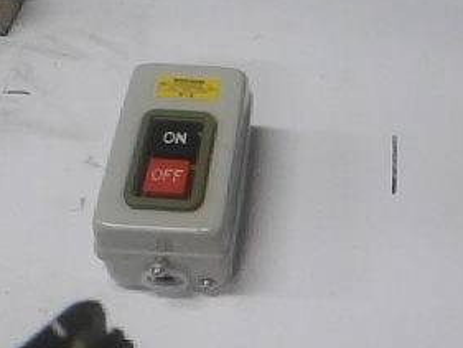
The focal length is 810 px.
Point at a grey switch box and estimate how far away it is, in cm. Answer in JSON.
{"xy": [168, 211], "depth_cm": 33.6}
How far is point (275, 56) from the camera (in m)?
0.465
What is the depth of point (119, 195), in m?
0.340
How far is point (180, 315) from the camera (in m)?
0.361
